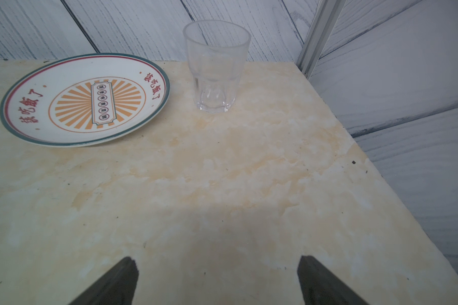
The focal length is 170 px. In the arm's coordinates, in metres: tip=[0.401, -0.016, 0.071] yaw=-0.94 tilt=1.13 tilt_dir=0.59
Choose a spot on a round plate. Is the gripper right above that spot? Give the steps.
Round plate: at (65, 69)
Going straight down, the gripper lands at: (214, 271)
Offset right in the picture ~ -0.225 m
Offset up in the picture ~ 0.228 m
Picture right, in the arm's axes = (cos(yaw), sin(yaw)) = (cos(-0.94), sin(-0.94)) = (0.590, -0.808)
Picture up, in the arm's axes = (-sin(yaw), cos(yaw)) = (0.808, 0.590)
Move = offset right * picture right + offset up * picture up = -0.225 * (0.590, -0.808) + 0.228 * (0.808, 0.590) = (0.051, 0.316) m
Target = tip + move = (0.401, -0.016) + (0.051, 0.316) = (0.452, 0.300) m
Length of the move = sqrt(0.051**2 + 0.316**2) = 0.320 m
Lined up (within 0.02 m)? 0.320 >= 0.02, so no
